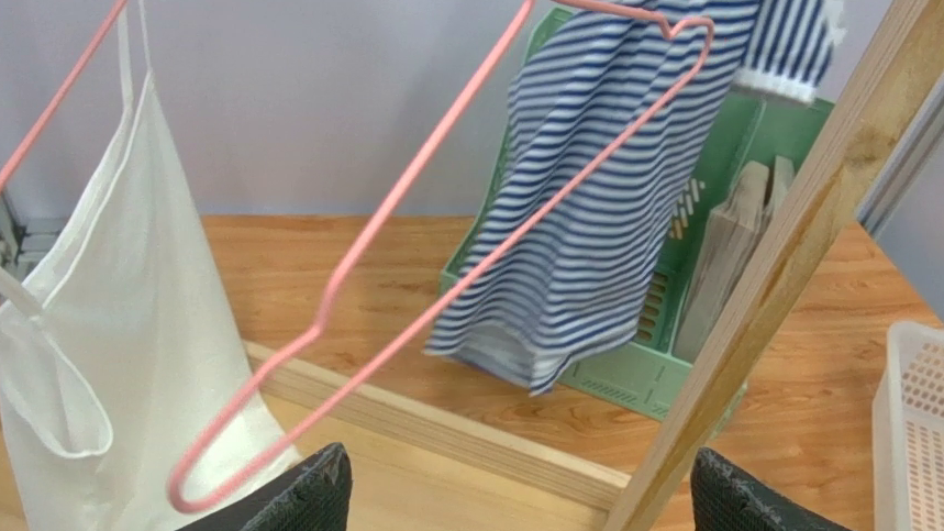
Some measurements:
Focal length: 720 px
Counting only the direction the gripper points, the white garment at (114, 350) is ahead of the jaw tips by 201 mm.
The straight-line distance between the gripper tips and the post at (759, 306) is 209 mm.
Seen from the wrist camera, the white garment at (114, 350) is offset from the fingertips by 249 mm to the left.
